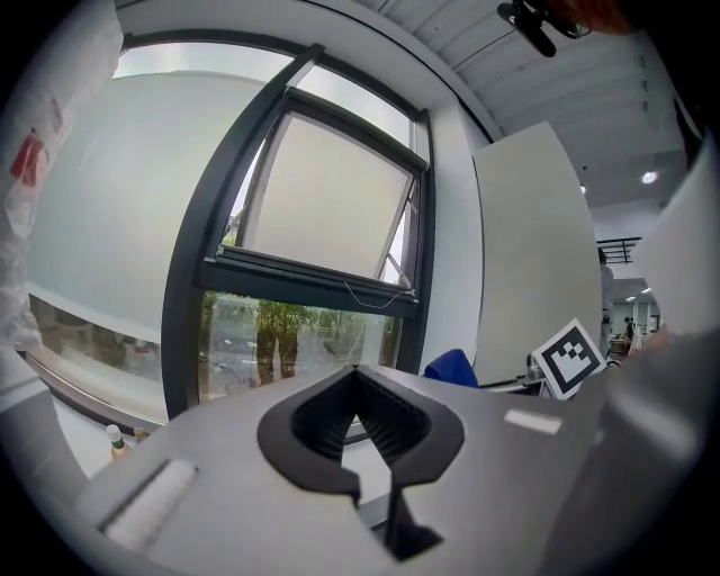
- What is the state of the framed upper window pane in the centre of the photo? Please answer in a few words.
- Tilted open
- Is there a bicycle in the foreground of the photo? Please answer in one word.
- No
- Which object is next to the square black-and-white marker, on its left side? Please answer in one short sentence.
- A blue object is to the left of the black-and-white marker.
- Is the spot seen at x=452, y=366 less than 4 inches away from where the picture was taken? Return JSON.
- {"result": false}
